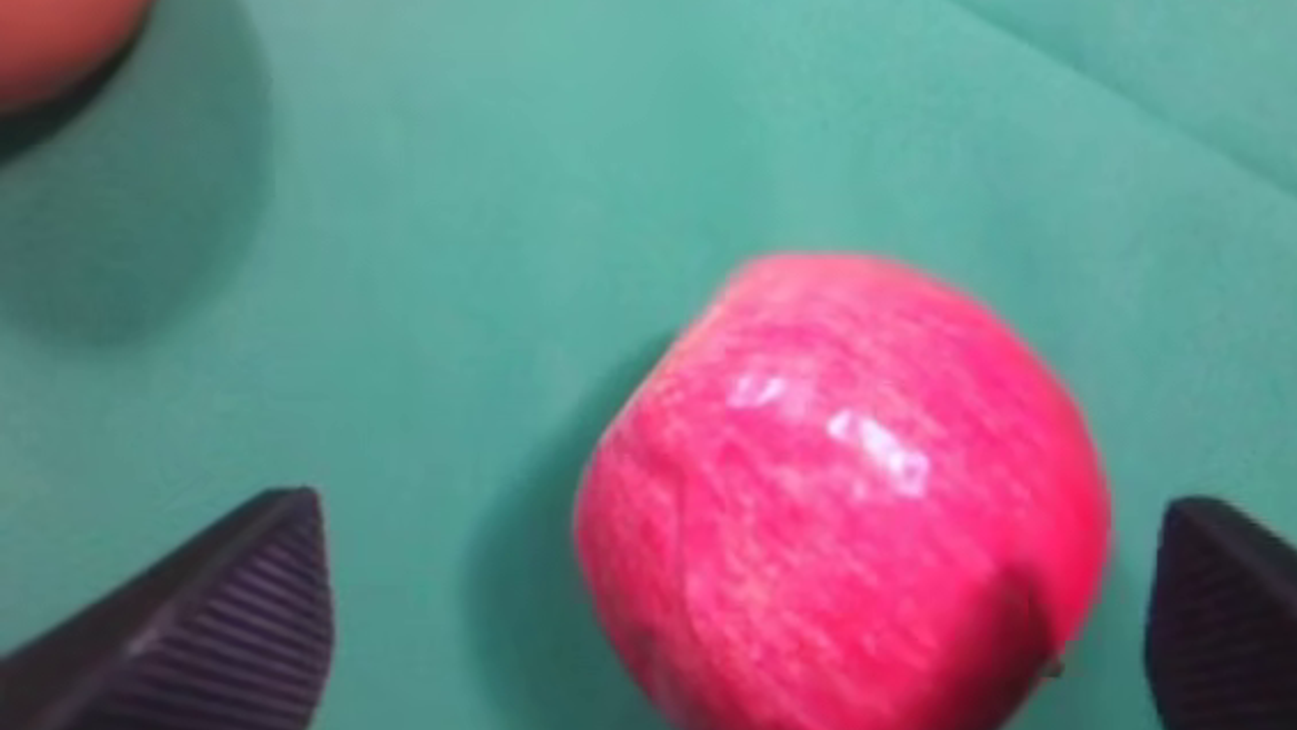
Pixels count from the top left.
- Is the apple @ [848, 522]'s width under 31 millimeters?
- no
